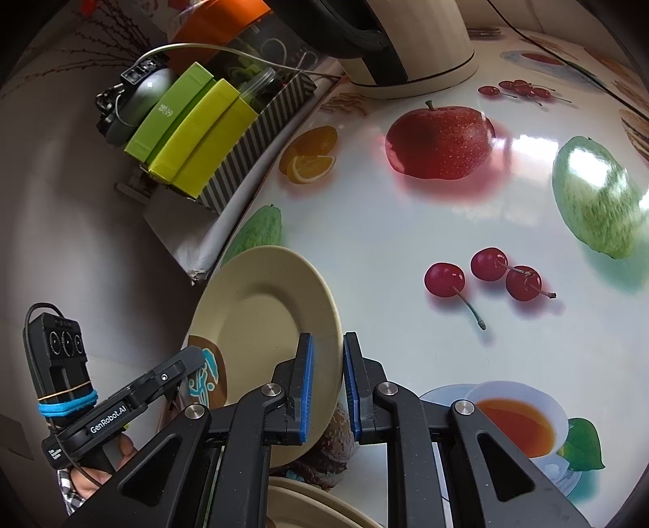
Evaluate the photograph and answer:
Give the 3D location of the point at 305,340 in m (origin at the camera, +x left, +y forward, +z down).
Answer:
(0.009, 0.111, 0.029)

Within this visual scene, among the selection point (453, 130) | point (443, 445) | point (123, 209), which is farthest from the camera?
point (123, 209)

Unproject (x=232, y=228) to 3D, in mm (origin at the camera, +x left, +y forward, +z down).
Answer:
(110, 281, -57)

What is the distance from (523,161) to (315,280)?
147 millimetres

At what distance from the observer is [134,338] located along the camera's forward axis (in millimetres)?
800

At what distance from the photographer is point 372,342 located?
0.408ft

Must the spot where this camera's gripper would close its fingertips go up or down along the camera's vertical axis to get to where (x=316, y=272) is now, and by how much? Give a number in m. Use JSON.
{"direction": "up", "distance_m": 0.038}

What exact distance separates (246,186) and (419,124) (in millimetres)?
205

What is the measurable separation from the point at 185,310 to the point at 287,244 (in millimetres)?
969

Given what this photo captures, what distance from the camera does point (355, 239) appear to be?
15.1 cm

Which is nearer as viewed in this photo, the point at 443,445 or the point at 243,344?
the point at 443,445

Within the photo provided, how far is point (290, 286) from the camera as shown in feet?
0.485

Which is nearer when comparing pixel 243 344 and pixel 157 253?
pixel 243 344

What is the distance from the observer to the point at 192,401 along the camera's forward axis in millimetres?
162

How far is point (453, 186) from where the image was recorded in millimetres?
126

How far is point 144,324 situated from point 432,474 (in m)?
1.109

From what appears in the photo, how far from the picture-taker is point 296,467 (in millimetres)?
119

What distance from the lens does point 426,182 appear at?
136 mm

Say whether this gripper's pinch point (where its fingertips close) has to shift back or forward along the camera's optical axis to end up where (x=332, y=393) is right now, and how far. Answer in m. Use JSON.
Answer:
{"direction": "back", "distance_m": 0.022}

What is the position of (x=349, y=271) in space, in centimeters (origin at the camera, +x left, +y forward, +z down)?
(-1.5, 14.6, -0.3)

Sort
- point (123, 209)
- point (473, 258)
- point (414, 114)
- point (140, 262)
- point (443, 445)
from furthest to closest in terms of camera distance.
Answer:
point (140, 262) > point (123, 209) > point (414, 114) > point (473, 258) > point (443, 445)

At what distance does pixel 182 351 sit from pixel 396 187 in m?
0.192

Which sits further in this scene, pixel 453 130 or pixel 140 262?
pixel 140 262

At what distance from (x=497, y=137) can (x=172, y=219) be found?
19.34 inches

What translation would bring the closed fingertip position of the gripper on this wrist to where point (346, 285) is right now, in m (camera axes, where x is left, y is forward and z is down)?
(-0.012, 0.015, -0.031)

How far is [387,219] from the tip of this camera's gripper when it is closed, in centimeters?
8.0

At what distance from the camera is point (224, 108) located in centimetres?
24.1
